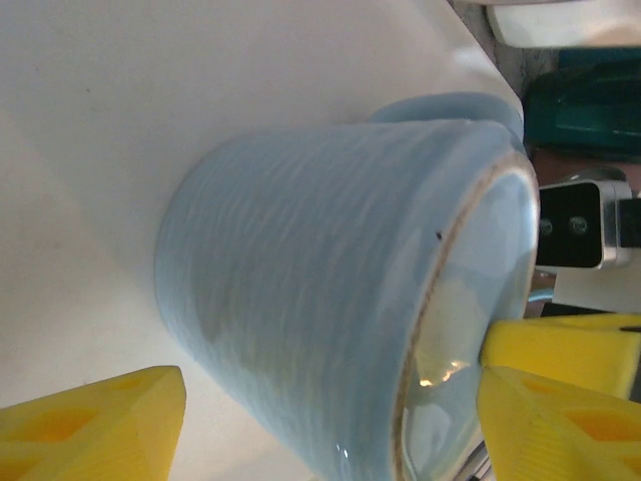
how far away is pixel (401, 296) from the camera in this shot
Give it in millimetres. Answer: 69 mm
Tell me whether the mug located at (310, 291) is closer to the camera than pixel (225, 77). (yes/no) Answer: yes
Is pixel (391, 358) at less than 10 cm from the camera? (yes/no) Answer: yes
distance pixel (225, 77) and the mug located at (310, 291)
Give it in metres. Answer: 0.082 m
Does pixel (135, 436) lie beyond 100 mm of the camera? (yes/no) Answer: no
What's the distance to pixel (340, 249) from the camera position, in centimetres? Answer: 7.7 cm
